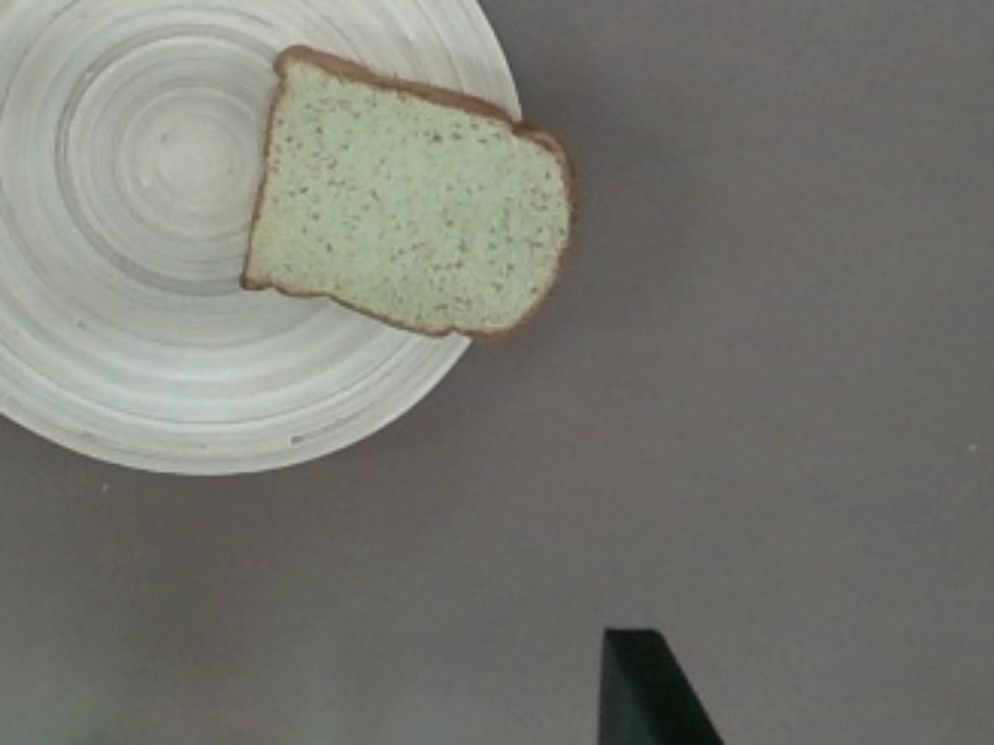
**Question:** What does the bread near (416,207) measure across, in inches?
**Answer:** 5.4 in

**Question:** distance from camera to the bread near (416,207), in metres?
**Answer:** 0.523 m

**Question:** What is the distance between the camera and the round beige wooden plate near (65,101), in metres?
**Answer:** 0.544 m

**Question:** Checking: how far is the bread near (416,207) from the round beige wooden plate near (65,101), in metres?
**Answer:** 0.170 m

